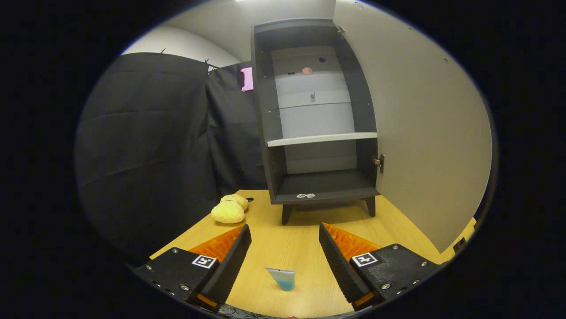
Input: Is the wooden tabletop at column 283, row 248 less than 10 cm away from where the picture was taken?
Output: no
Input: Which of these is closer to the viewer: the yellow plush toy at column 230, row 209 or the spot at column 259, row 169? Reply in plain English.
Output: Of the two, the yellow plush toy at column 230, row 209 and the spot at column 259, row 169, the one nearest the camera is the yellow plush toy at column 230, row 209.
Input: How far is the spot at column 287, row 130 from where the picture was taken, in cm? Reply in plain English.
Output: The spot at column 287, row 130 lies at roughly 66 cm from the camera.
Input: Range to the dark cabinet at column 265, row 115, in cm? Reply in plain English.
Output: Looking through the camera, the dark cabinet at column 265, row 115 is about 41 cm away.
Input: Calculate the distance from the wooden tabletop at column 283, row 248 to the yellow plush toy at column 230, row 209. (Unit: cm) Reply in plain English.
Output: A string stretched from the wooden tabletop at column 283, row 248 to the yellow plush toy at column 230, row 209 would measure 24 cm.
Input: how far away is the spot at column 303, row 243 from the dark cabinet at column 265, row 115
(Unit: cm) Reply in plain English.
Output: The spot at column 303, row 243 lies at a distance from the dark cabinet at column 265, row 115 of about 44 cm.
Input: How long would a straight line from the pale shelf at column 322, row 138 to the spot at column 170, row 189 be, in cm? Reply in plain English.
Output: The 3D distance between the pale shelf at column 322, row 138 and the spot at column 170, row 189 comes to 91 cm.
